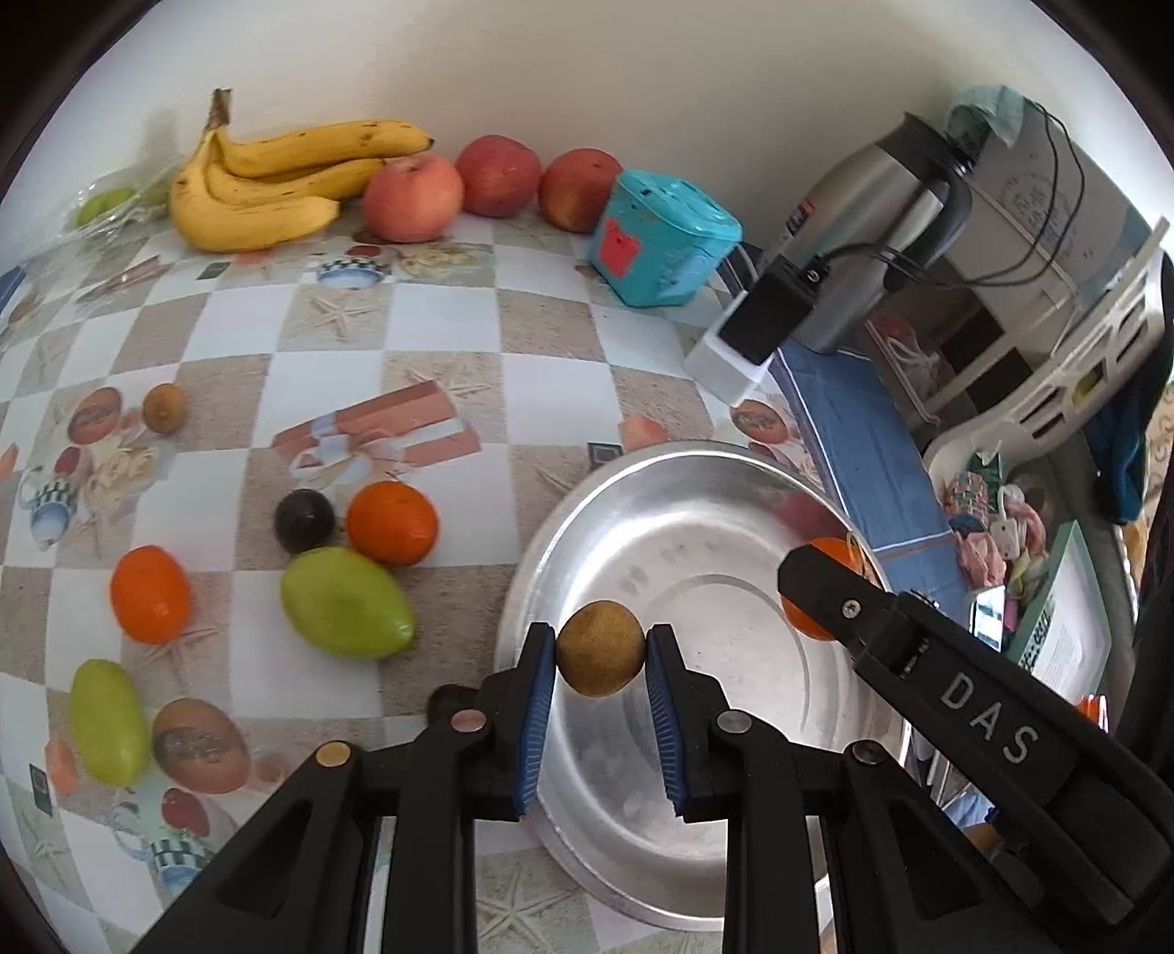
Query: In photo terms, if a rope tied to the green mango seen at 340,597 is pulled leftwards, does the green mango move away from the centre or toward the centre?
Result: Away from the centre
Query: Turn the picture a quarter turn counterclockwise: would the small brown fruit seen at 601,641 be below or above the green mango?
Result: Above
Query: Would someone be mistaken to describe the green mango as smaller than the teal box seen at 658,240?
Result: No
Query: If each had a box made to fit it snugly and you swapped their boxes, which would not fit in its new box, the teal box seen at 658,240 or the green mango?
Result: The teal box
